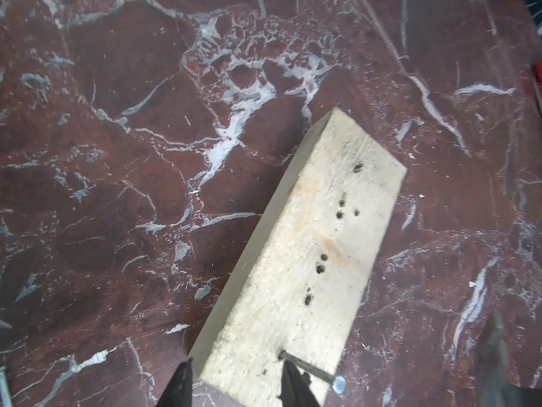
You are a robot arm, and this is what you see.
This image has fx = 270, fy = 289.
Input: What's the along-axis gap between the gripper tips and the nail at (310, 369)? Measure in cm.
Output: 4.7 cm
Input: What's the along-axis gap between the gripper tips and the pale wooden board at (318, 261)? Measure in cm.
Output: 9.0 cm
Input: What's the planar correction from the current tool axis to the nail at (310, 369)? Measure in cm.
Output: right by 4.5 cm; down by 6.4 cm
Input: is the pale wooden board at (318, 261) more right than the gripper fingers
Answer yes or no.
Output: yes
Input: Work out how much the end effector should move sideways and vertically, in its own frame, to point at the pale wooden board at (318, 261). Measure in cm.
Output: right by 5.6 cm; down by 2.0 cm
